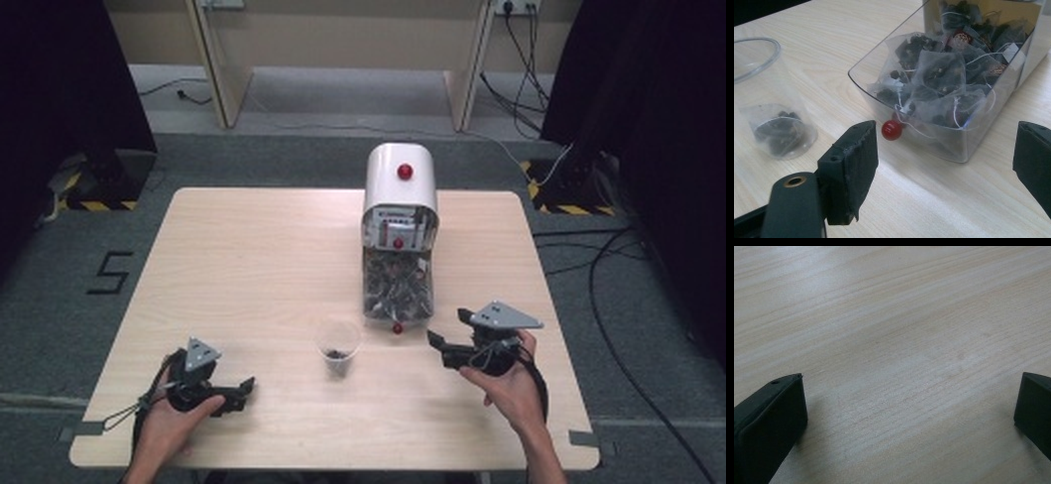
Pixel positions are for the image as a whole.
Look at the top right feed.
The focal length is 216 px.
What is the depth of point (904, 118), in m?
0.165
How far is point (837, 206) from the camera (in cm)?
6.9
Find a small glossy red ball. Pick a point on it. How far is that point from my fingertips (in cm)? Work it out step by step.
Where the fingertips would meet: at (942, 135), depth ≈ 11.2 cm
Small glossy red ball: at (891, 130), depth ≈ 17.7 cm
Ahead = object depth − fingertip depth = 17.7 − 11.2 = 6.5 cm
Right of the fingertips ≈ -3.6 cm
Down from the fingertips ≈ 0.1 cm
Distance = √(ahead² + right² + down²) = √(6.5² + (-3.6)² + 0.1²) = 7.4 cm
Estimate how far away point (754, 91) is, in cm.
14.7
